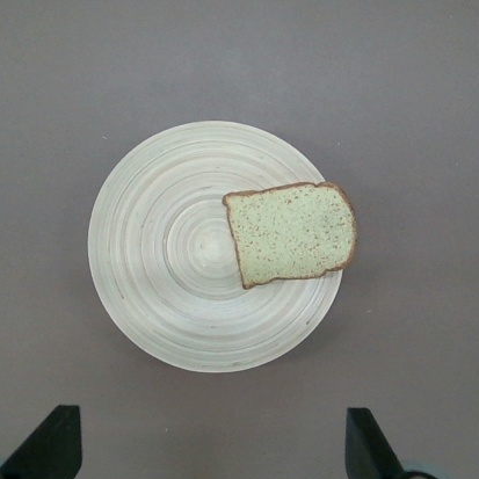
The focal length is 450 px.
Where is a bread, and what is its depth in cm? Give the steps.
Location: (292, 232)
Opposite edges: (234, 241), (354, 221)
Span in pixels = sqrt((354 - 234)^2 + (241 - 221)^2) = 122 px
Actual span: about 13.9 cm
Depth = focal length * actual span / span in pixels = 450 * 13.9 / 122 = 51.3 cm
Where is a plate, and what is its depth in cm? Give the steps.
Location: (161, 247)
Opposite edges: (188, 125), (234, 370)
Span in pixels = sqrt((234 - 188)^2 + (370 - 125)^2) = 249 px
Actual span: about 29.4 cm
Depth = focal length * actual span / span in pixels = 450 * 29.4 / 249 = 53.1 cm
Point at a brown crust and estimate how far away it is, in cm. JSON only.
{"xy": [326, 183], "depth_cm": 48.8}
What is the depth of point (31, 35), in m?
0.515
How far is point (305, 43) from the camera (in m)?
0.517
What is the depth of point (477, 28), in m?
0.514
